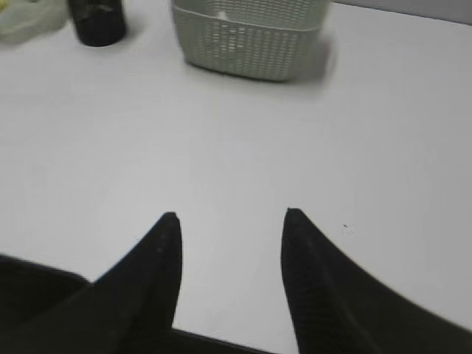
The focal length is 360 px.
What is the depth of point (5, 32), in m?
0.542
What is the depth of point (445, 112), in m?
0.476
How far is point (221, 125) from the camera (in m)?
0.447
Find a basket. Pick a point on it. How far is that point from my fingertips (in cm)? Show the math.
Where the fingertips would meet: at (233, 239), depth ≈ 12.1 cm
Basket: at (247, 32), depth ≈ 42.6 cm
Ahead = object depth − fingertip depth = 42.6 − 12.1 = 30.5 cm
Right of the fingertips ≈ 1.3 cm
Down from the fingertips ≈ -17.9 cm
Distance = √(ahead² + right² + down²) = √(30.5² + 1.3² + (-17.9)²) = 35.4 cm
